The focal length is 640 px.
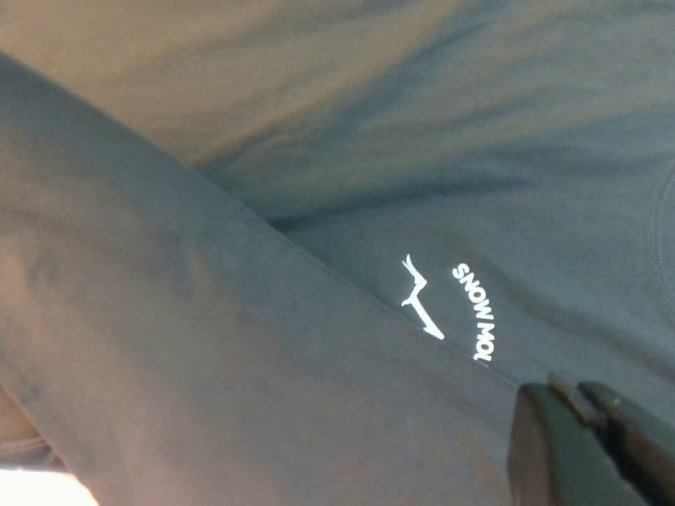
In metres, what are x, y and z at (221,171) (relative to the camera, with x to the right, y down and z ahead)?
(-0.073, -0.052, 0.403)

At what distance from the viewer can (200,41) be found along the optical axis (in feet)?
1.464

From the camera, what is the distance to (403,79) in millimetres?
420

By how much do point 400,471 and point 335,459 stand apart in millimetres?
34

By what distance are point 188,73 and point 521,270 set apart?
0.838ft

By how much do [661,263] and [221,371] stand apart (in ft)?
0.822

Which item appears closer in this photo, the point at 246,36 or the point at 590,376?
the point at 590,376

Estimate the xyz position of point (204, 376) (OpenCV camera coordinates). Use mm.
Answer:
(-72, 67, 343)

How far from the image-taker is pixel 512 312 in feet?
1.167

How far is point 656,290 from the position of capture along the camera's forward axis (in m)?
0.354

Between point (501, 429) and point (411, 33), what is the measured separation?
0.262 meters

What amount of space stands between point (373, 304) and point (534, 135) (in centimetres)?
14.6

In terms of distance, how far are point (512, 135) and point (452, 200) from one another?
0.192ft

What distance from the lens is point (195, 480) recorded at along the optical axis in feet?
1.061

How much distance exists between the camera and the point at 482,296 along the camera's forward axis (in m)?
0.360

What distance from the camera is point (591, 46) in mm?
419

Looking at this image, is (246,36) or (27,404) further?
(246,36)

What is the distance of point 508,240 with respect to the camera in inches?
14.65

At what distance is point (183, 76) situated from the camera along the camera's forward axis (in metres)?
0.436

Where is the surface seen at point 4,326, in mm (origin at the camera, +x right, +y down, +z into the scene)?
(-188, 41, 358)
